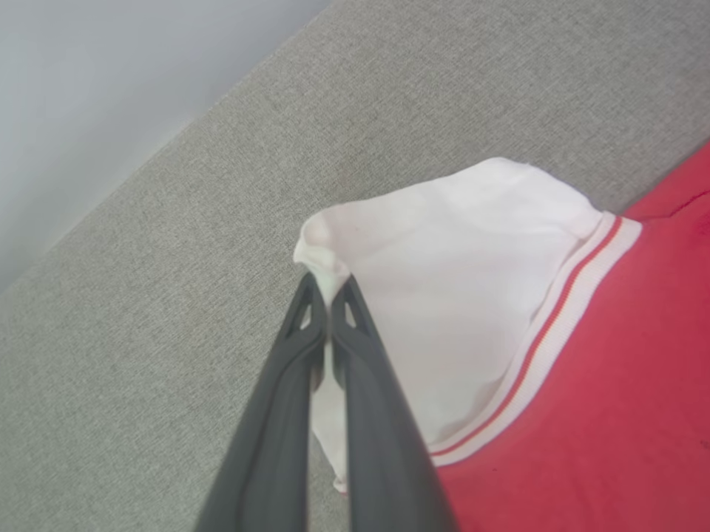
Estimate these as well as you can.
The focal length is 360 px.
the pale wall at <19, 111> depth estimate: 27.9 centimetres
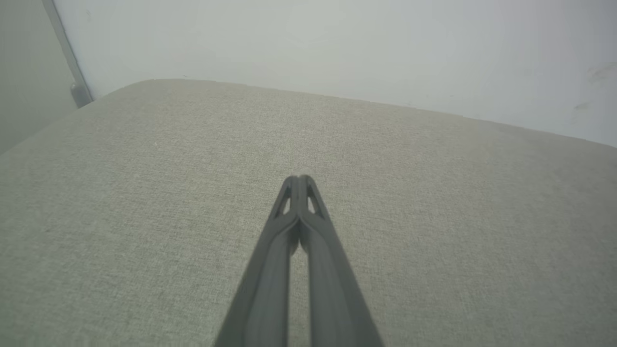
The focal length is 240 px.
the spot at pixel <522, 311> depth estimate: 17.7 centimetres
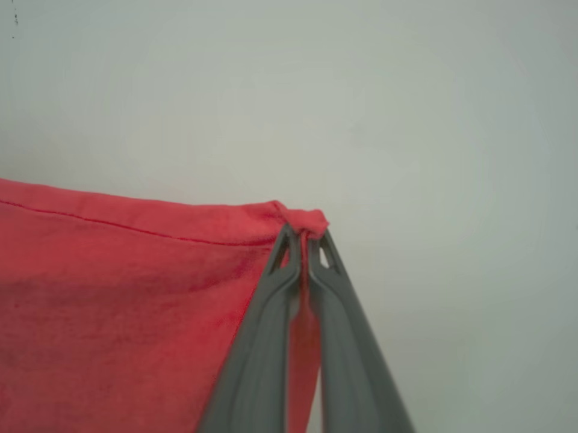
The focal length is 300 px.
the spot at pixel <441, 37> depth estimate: 27.1 centimetres
